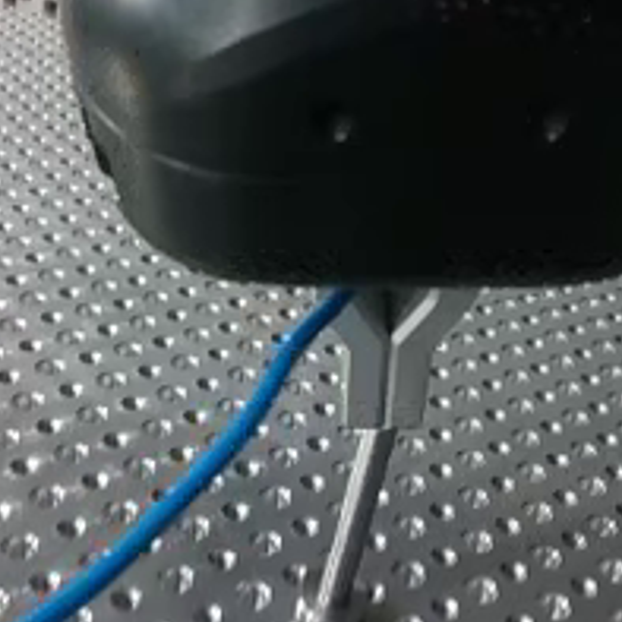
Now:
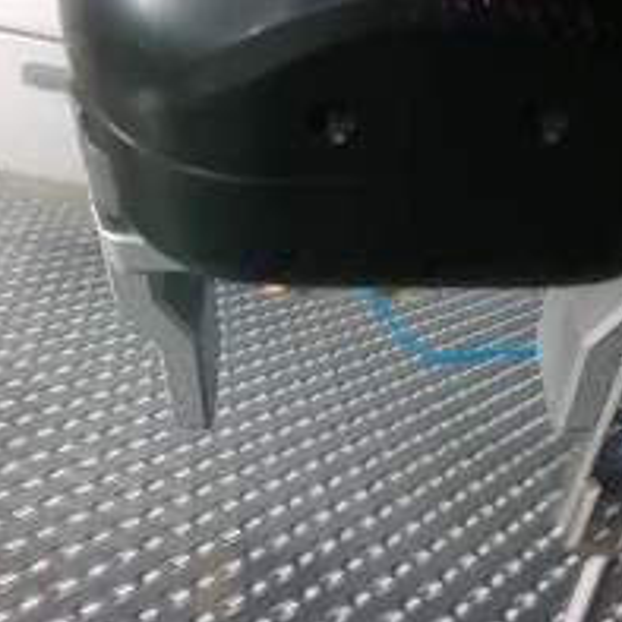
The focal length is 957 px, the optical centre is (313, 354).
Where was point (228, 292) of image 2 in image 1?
hidden
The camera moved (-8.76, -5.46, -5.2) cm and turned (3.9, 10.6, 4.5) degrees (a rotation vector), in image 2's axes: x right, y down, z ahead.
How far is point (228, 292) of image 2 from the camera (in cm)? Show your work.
Same point in image 1: hidden, so can't triangulate
Estimated depth ≈ 61.4 cm
